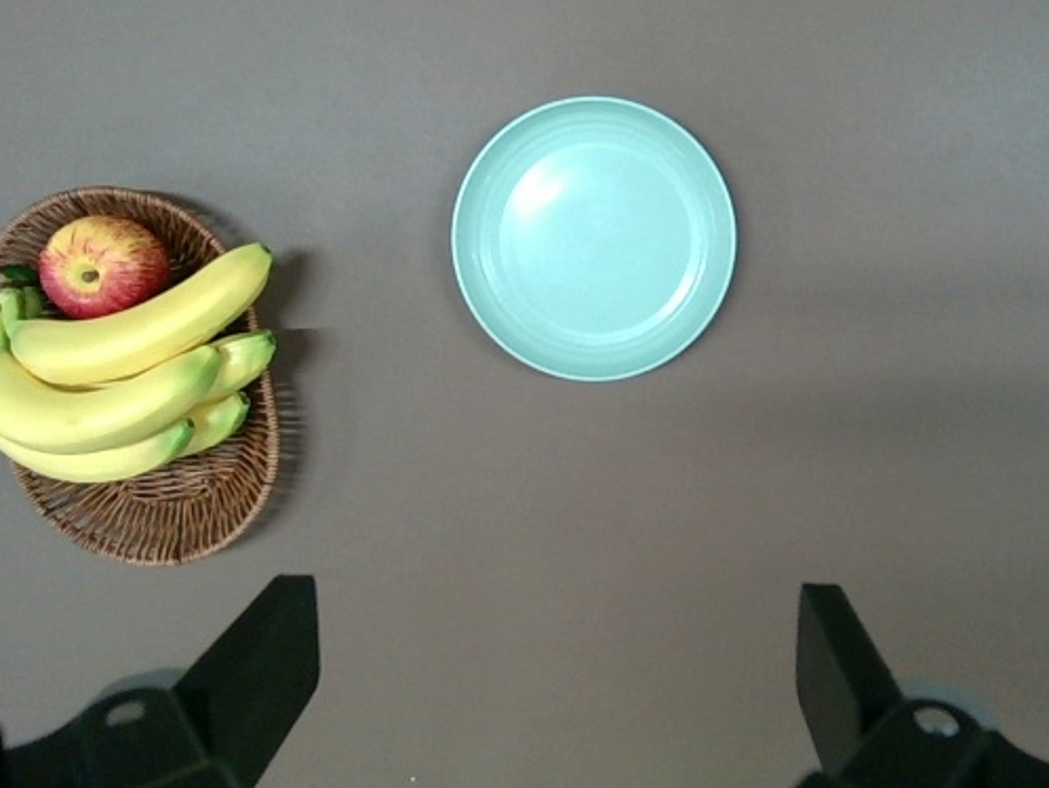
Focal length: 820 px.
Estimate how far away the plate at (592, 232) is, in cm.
57.1
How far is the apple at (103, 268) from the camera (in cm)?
53.3
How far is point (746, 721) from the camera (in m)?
0.646
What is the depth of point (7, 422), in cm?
51.4
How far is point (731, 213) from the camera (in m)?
0.565
